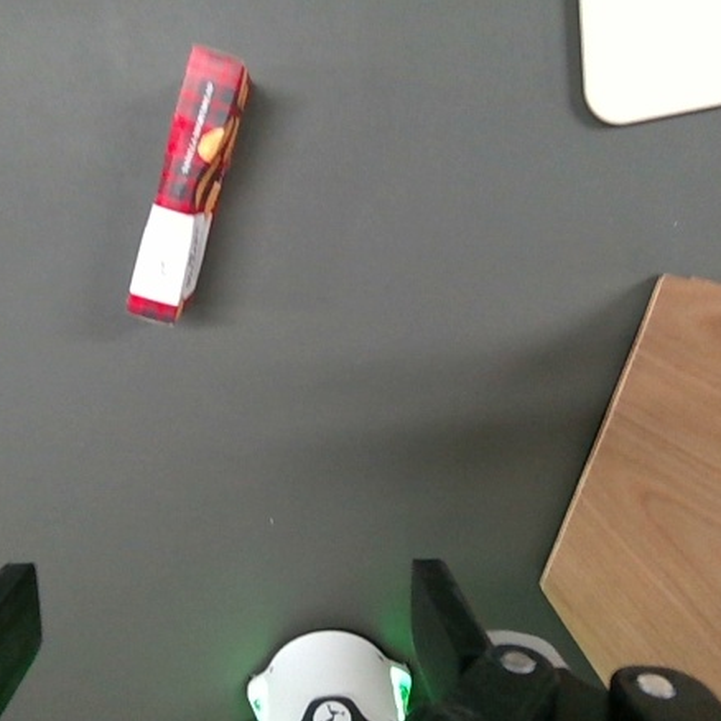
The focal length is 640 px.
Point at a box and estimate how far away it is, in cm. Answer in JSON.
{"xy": [214, 93], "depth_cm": 48.0}
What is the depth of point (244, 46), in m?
0.556
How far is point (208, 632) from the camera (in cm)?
72.4
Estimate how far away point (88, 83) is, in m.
0.565
